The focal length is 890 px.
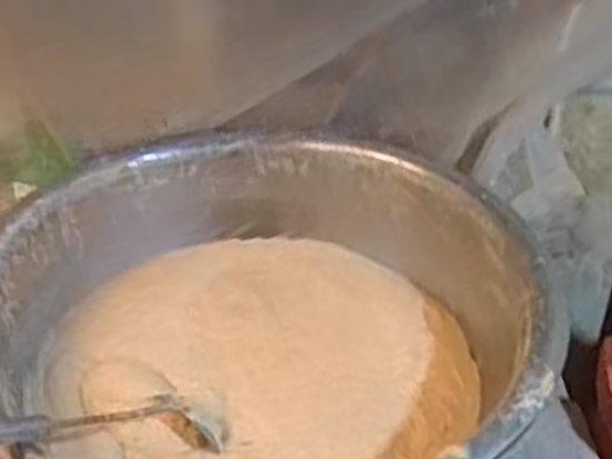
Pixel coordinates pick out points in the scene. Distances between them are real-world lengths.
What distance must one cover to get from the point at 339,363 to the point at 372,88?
35.8cm

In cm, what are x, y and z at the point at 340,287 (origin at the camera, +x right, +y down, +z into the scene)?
(4.1, 7.0, 106.6)

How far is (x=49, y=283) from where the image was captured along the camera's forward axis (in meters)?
1.02

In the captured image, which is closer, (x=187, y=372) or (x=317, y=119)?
(x=187, y=372)

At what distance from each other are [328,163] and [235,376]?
30.6 centimetres

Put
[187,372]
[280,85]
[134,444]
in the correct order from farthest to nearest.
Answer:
1. [280,85]
2. [187,372]
3. [134,444]

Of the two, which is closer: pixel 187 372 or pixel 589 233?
pixel 187 372

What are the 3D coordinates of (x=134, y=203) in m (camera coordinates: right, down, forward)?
(-0.217, -0.032, 1.117)

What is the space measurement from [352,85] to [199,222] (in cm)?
25.9

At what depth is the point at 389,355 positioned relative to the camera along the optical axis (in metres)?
0.97

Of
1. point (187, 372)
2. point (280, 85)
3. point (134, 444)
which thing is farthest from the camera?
point (280, 85)

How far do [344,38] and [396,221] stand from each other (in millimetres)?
227

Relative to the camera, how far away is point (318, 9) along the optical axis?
105.0 centimetres

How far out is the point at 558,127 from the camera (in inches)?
43.70

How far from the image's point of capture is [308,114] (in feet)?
3.74

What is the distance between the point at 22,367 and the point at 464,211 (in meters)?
0.53

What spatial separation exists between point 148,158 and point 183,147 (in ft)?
0.15

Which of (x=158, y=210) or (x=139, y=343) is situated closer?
(x=139, y=343)

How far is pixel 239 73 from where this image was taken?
111.3 cm

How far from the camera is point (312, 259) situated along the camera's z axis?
1.12m

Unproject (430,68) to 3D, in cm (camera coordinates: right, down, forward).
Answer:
(14.9, -19.2, 111.0)

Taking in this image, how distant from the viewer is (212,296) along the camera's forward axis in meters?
1.07

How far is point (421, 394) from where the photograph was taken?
3.036ft
